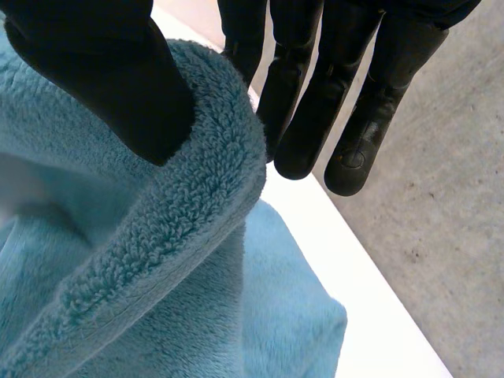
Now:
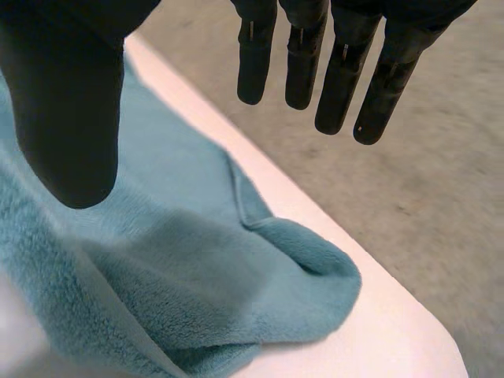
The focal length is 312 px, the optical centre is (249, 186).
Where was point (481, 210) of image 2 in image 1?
out of view
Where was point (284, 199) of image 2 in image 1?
[376, 301]
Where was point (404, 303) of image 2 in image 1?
out of view
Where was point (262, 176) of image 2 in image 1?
[356, 268]
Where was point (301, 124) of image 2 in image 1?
[409, 224]
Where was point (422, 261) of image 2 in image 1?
out of view
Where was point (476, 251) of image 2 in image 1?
out of view
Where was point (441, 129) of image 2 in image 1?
out of view
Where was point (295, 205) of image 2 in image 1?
[386, 310]
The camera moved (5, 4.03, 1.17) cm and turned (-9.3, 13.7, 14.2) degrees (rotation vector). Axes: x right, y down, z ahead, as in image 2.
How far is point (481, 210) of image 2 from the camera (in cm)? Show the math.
Match in image 1: out of view, so can't triangulate
Estimated depth ≈ 54.0 cm
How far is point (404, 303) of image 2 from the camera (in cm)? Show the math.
Match in image 1: out of view, so can't triangulate
Estimated depth ≈ 55.4 cm
